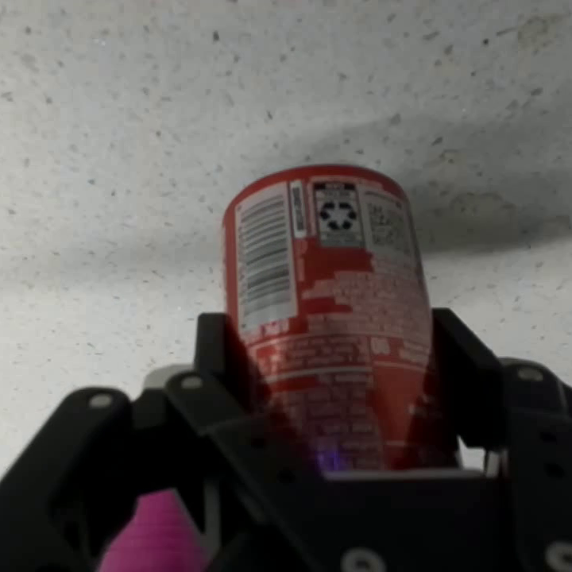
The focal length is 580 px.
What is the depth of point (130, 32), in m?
0.154
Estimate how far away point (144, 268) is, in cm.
23.5
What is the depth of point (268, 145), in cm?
18.3
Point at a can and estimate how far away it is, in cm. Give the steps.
Pixel: (324, 275)
Endpoints: (241, 342), (429, 306)
Size in pixels = √((429 − 241)² + (342 − 306)²) = 191 px
Real size ≈ 4.8 cm
Distance = focal length × real size ÷ size in pixels = 580 × 4.8 ÷ 191 = 14.6 cm
